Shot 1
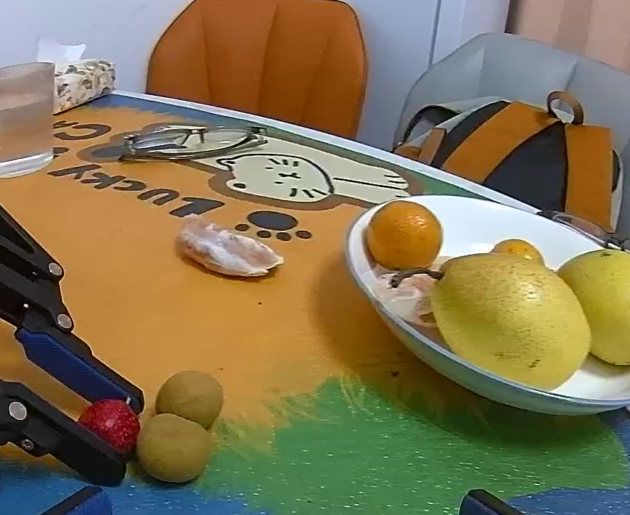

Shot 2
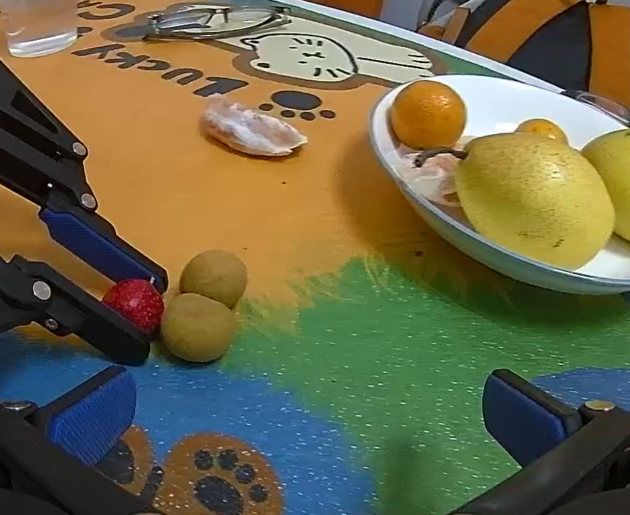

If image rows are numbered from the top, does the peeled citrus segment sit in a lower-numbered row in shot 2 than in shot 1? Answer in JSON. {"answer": "yes"}
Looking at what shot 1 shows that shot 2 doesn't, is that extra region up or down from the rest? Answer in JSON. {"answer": "up"}
